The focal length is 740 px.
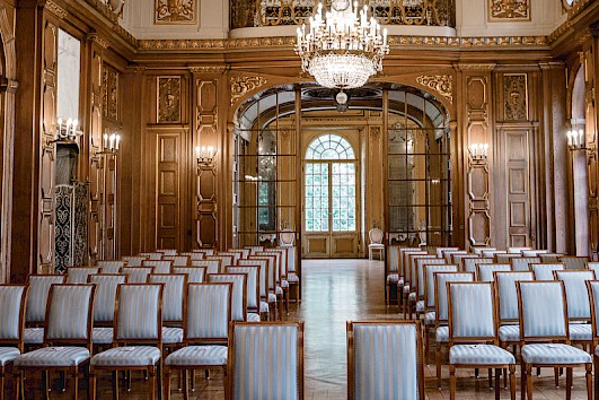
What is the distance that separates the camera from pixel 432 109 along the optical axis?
1661cm

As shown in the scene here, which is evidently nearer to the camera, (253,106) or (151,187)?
(151,187)

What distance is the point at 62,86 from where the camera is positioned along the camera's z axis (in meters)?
9.44

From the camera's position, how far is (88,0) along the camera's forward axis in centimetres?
980

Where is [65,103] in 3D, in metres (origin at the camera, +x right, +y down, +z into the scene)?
(-3.00, -1.25, 9.62)

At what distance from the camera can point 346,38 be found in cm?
972

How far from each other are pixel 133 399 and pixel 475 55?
28.6ft

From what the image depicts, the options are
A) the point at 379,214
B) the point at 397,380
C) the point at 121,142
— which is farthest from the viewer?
the point at 379,214

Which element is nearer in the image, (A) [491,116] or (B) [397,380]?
(B) [397,380]

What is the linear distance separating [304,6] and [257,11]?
45.9 inches

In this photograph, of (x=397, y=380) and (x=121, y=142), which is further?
(x=121, y=142)

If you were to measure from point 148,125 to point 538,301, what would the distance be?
8684 mm

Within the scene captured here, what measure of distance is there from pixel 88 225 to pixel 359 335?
7.27m

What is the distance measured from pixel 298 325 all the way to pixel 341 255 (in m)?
18.4

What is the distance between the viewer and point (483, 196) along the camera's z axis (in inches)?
496

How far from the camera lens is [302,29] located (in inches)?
437

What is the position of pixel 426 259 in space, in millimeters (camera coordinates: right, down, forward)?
(1604, 739, 9265)

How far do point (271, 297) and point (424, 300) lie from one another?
1976mm

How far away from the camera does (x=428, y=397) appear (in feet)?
19.6

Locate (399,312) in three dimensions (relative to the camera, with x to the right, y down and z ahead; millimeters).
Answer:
(1484, 1644, 10929)

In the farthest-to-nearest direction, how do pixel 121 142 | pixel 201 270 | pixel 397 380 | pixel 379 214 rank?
1. pixel 379 214
2. pixel 121 142
3. pixel 201 270
4. pixel 397 380

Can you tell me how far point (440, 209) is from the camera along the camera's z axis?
1498cm

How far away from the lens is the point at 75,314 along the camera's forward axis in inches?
231
